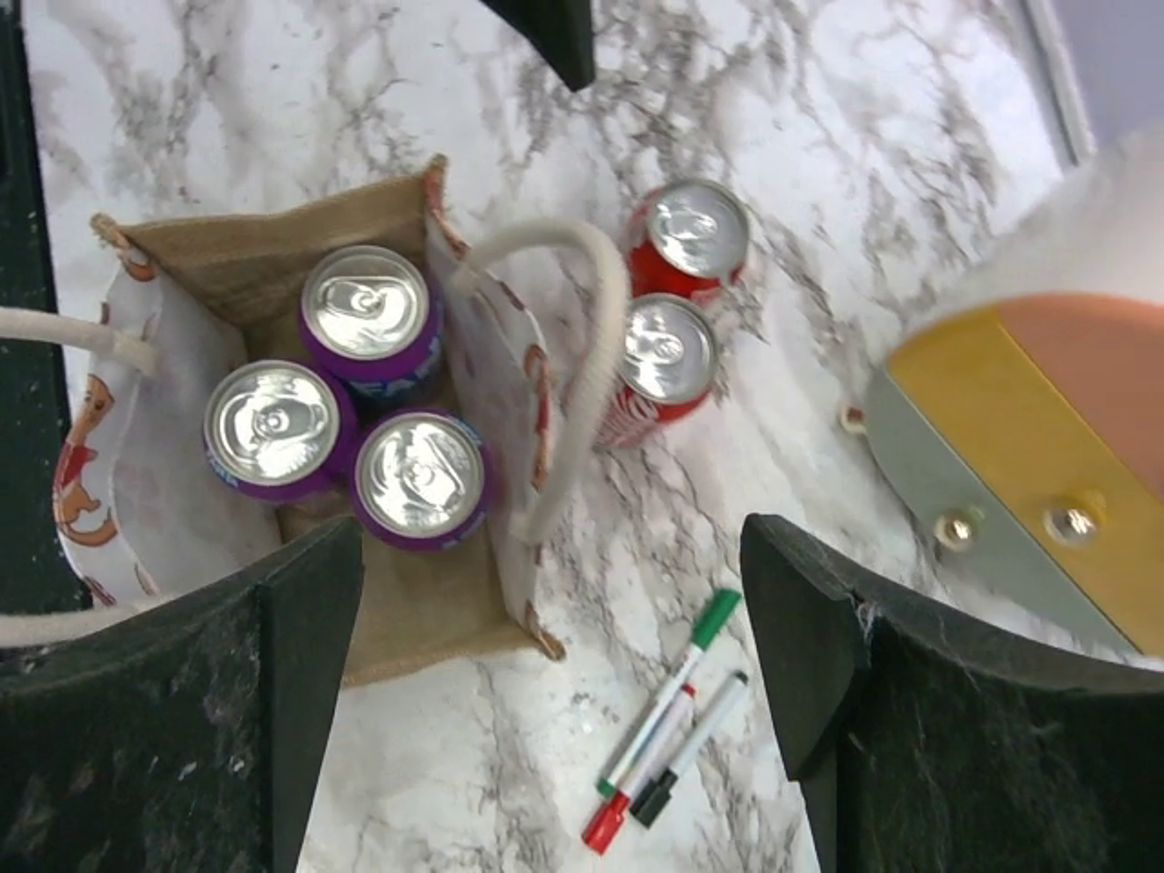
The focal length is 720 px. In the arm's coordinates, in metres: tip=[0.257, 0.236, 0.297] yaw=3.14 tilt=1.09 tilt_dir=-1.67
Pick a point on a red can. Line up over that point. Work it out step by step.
Red can: at (684, 240)
Where the gripper would land: (480, 566)
Offset right in the picture ≈ 0.091 m
Offset up in the picture ≈ 0.154 m
Picture right, in the arm's axes = (cos(yaw), sin(yaw)) = (cos(3.14), sin(3.14)) = (-1.000, 0.002)
Picture up, in the arm's axes = (-sin(yaw), cos(yaw)) = (-0.002, -1.000)
Move = offset right * picture right + offset up * picture up = 0.091 * (-1.000, 0.002) + 0.154 * (-0.002, -1.000) = (-0.091, -0.154) m
New position = tip + move = (0.257, 0.236) + (-0.091, -0.154) = (0.166, 0.082) m
Distance to move = sqrt((-0.091)^2 + (-0.154)^2) = 0.179 m
Lined up already (within 0.02 m)? 0.179 >= 0.02, so no
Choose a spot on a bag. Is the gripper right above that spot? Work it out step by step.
Bag: at (224, 277)
Where the gripper would land: (480, 566)
Offset right in the picture ≈ -0.123 m
Offset up in the picture ≈ 0.127 m
Picture right, in the arm's axes = (cos(yaw), sin(yaw)) = (cos(3.14), sin(3.14)) = (-1.000, 0.002)
Picture up, in the arm's axes = (-sin(yaw), cos(yaw)) = (-0.002, -1.000)
Move = offset right * picture right + offset up * picture up = -0.123 * (-1.000, 0.002) + 0.127 * (-0.002, -1.000) = (0.123, -0.127) m
New position = tip + move = (0.257, 0.236) + (0.123, -0.127) = (0.380, 0.109) m
Distance to move = sqrt(0.123^2 + (-0.127)^2) = 0.177 m
Lined up (within 0.02 m)? 0.177 >= 0.02, so no
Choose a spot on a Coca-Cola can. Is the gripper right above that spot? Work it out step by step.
Coca-Cola can: at (668, 364)
Where the gripper would land: (480, 566)
Offset right in the picture ≈ 0.081 m
Offset up in the picture ≈ 0.090 m
Picture right, in the arm's axes = (cos(yaw), sin(yaw)) = (cos(3.14), sin(3.14)) = (-1.000, 0.002)
Picture up, in the arm's axes = (-sin(yaw), cos(yaw)) = (-0.002, -1.000)
Move = offset right * picture right + offset up * picture up = 0.081 * (-1.000, 0.002) + 0.090 * (-0.002, -1.000) = (-0.081, -0.090) m
New position = tip + move = (0.257, 0.236) + (-0.081, -0.090) = (0.176, 0.146) m
Distance to move = sqrt((-0.081)^2 + (-0.090)^2) = 0.121 m
Lined up (within 0.02 m)? 0.121 >= 0.02, so no
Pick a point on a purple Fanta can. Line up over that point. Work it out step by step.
Purple Fanta can: at (370, 313)
Where the gripper would land: (480, 566)
Offset right in the picture ≈ -0.057 m
Offset up in the picture ≈ 0.107 m
Picture right, in the arm's axes = (cos(yaw), sin(yaw)) = (cos(3.14), sin(3.14)) = (-1.000, 0.002)
Picture up, in the arm's axes = (-sin(yaw), cos(yaw)) = (-0.002, -1.000)
Move = offset right * picture right + offset up * picture up = -0.057 * (-1.000, 0.002) + 0.107 * (-0.002, -1.000) = (0.057, -0.107) m
New position = tip + move = (0.257, 0.236) + (0.057, -0.107) = (0.314, 0.129) m
Distance to move = sqrt(0.057^2 + (-0.107)^2) = 0.121 m
Lined up already (within 0.02 m)? 0.121 >= 0.02, so no
